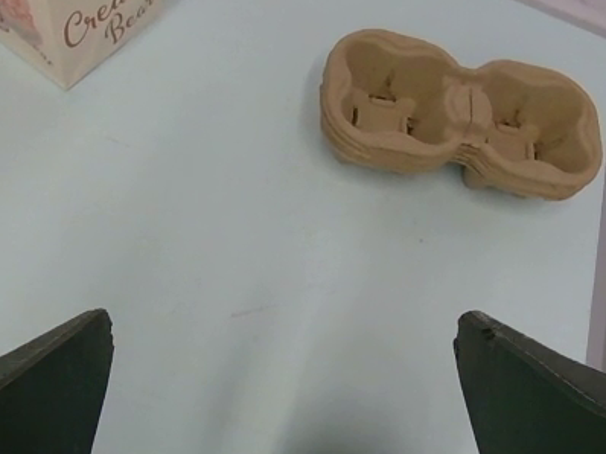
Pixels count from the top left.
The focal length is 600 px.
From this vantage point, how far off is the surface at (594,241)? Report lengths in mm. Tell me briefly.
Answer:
Somewhere near 495 millimeters.
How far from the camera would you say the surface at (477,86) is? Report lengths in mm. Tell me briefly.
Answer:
Looks like 456 millimeters.
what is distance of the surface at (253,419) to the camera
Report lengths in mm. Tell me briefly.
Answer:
Depth: 375 millimeters.
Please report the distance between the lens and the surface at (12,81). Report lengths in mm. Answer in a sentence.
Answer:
The depth is 442 millimeters.
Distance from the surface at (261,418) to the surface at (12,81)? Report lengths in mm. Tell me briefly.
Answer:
306 millimeters or so.
